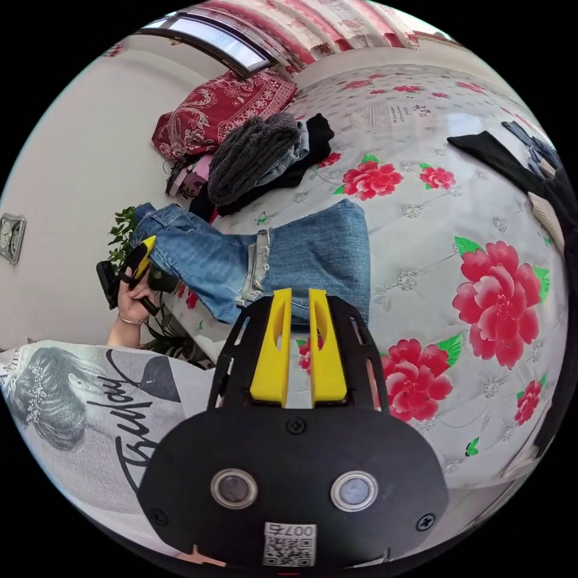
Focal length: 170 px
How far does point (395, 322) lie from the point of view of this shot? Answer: 13 inches.
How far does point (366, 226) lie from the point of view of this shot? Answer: 17 inches.
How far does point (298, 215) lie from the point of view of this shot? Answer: 23 inches.
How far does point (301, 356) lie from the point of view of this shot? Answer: 17 inches.
